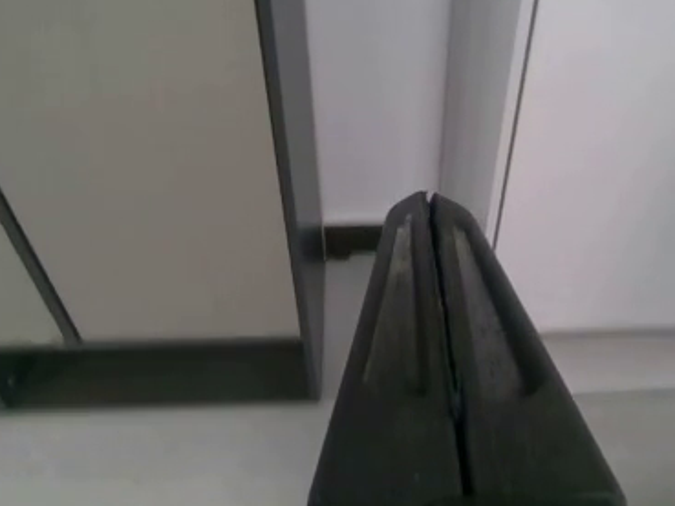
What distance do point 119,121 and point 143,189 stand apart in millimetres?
63

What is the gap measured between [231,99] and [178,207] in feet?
0.378

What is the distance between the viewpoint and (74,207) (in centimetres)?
52.0

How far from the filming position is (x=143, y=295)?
58.8cm

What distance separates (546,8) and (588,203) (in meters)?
0.189

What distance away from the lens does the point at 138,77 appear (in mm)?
443

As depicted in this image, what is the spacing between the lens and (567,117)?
46.0cm

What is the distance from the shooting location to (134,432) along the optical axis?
70.5cm

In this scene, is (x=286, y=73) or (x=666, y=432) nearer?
(x=286, y=73)

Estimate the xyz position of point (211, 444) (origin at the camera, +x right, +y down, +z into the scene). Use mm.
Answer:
(-142, 218, 691)

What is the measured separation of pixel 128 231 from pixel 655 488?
1.980 ft

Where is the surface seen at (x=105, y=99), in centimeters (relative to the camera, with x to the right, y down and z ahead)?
(-17.3, -11.5, 45.4)

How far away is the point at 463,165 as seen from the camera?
62.5 cm

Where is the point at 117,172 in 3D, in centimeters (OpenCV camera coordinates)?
(-17.8, -6.5, 49.6)

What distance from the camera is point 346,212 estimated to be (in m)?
0.853

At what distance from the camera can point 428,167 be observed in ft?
2.617

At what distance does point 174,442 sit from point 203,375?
0.084 m

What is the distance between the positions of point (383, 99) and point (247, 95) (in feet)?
1.059

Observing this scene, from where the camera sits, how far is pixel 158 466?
67.5 centimetres

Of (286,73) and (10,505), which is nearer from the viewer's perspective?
(286,73)

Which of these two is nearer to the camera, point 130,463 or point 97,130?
point 97,130
